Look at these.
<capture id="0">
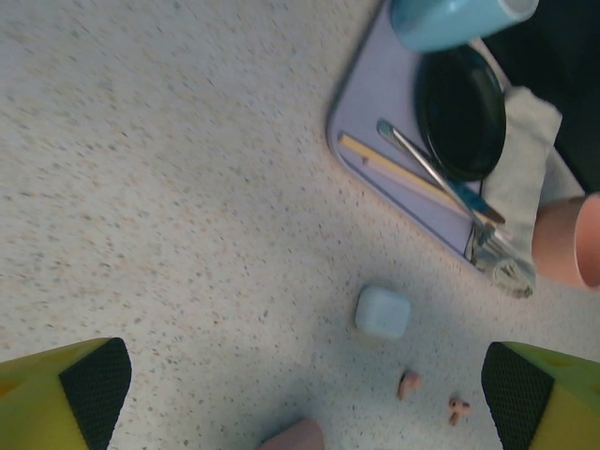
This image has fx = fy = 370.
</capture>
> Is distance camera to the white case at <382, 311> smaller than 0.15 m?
No
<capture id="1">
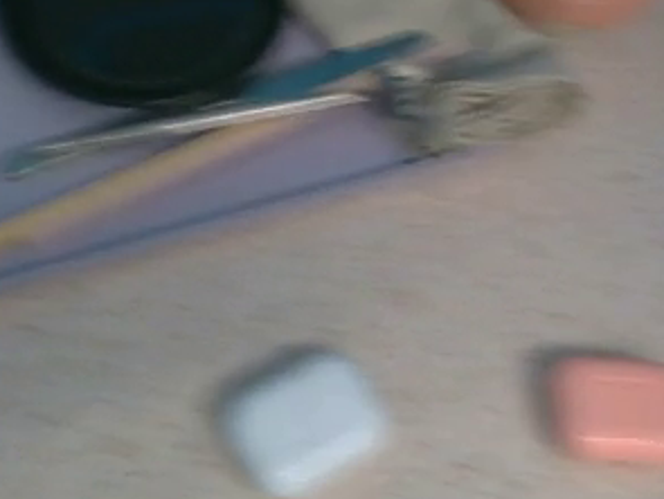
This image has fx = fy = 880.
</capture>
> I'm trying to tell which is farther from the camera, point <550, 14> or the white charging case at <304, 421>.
Point <550, 14>
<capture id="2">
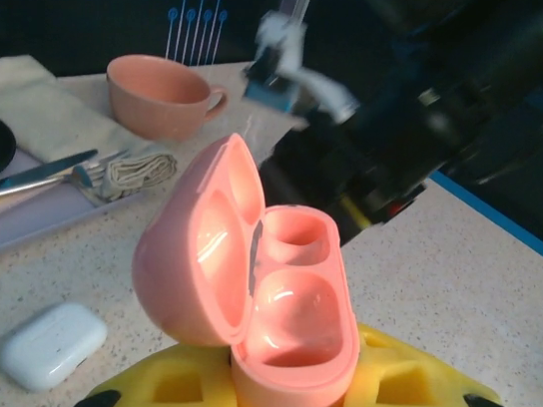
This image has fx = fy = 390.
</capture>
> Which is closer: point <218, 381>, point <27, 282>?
Point <218, 381>
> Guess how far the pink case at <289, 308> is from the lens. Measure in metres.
Approximately 0.073 m
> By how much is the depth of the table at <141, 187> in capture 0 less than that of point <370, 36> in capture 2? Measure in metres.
0.485 m
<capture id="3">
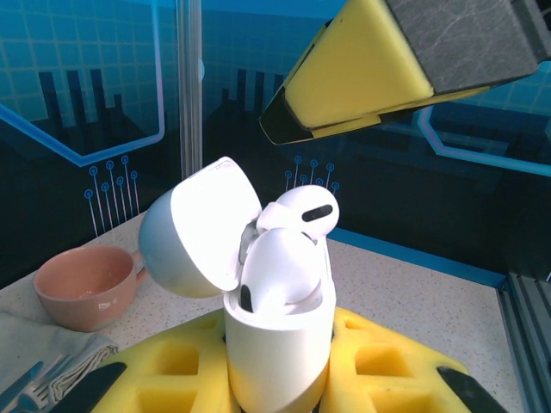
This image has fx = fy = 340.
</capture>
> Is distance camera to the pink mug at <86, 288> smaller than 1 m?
Yes
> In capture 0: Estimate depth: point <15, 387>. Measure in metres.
Approximately 0.065 m
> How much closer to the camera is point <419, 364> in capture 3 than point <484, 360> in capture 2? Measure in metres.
0.327 m
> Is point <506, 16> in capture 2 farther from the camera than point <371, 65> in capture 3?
Yes
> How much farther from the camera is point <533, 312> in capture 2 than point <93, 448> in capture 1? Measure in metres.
0.134 m
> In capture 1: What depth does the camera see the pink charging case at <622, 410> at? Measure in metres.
Approximately 0.362 m
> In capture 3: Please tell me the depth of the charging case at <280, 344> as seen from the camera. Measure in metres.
Approximately 0.054 m
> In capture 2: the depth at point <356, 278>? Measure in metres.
Approximately 0.419 m
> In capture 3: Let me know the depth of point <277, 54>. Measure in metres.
Approximately 0.667 m
